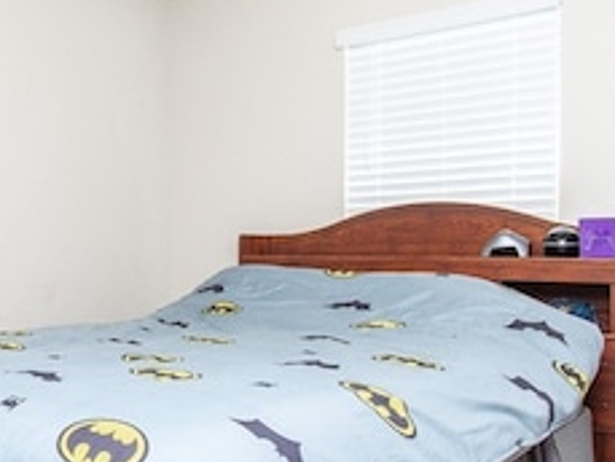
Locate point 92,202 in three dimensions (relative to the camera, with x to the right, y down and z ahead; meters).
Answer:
(-0.98, -0.13, 3.64)

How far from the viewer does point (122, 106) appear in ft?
12.5

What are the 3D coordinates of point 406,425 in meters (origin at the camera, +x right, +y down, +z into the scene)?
(0.17, 0.35, 1.54)

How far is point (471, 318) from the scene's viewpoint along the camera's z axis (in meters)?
2.46

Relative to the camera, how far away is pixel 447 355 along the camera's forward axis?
6.73 ft

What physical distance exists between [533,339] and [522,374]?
12.3 inches

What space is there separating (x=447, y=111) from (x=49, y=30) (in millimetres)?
1689

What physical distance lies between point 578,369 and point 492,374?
462mm

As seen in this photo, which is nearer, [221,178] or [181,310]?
[181,310]

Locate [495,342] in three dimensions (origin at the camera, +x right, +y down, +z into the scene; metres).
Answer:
(0.48, 0.29, 2.27)

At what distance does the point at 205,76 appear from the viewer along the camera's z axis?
12.8 feet

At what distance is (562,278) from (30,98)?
2.17 m

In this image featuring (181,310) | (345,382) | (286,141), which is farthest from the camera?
(286,141)

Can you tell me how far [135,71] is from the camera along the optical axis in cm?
389

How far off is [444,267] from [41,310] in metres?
1.67

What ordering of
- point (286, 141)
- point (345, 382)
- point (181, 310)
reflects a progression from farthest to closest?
1. point (286, 141)
2. point (181, 310)
3. point (345, 382)

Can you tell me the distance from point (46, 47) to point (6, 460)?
2.57 m

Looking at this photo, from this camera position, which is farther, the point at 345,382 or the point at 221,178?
the point at 221,178

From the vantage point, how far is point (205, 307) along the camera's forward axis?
3021 millimetres

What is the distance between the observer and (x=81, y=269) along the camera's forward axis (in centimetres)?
358

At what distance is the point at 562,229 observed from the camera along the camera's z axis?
2779 millimetres

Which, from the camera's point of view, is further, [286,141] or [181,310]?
[286,141]

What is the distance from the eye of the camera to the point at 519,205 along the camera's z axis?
3.07 m
